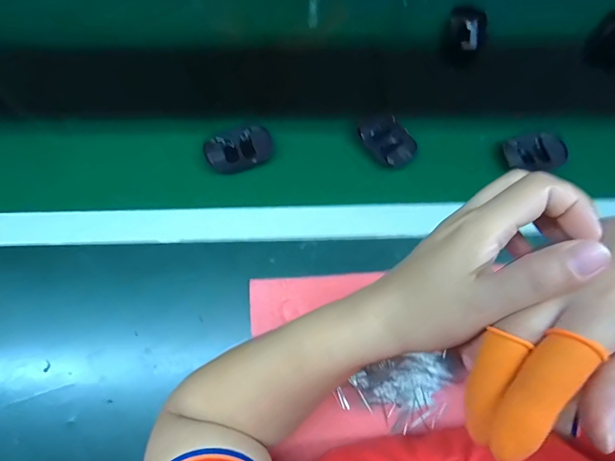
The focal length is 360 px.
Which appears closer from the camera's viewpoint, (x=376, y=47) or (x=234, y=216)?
(x=234, y=216)

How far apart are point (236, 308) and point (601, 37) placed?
720 millimetres

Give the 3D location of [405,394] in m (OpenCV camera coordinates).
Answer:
(0.103, 0.174, 0.367)

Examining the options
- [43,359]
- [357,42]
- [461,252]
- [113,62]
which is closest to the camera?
[461,252]

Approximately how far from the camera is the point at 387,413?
1.189 feet

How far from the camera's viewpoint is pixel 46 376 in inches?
14.60

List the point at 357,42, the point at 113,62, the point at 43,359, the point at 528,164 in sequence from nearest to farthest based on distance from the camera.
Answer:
the point at 43,359 → the point at 528,164 → the point at 113,62 → the point at 357,42

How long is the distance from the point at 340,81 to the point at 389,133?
0.815 feet

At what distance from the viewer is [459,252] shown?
18.6 cm

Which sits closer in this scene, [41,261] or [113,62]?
[41,261]

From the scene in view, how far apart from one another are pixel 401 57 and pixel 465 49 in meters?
0.104

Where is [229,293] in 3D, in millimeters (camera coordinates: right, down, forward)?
(-91, 75, 416)

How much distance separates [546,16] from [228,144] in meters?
0.576

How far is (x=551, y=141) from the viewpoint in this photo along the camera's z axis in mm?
497

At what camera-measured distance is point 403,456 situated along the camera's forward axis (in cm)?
27.0

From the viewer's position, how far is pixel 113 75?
58.7 cm

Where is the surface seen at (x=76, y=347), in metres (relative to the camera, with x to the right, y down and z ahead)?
(-0.251, 0.128, 0.384)

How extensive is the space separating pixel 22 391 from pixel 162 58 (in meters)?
0.508

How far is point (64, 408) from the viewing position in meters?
0.366

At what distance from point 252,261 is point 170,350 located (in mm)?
133

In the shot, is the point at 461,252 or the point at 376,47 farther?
the point at 376,47

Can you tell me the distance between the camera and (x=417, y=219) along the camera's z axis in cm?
45.5

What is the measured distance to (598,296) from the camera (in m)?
0.154
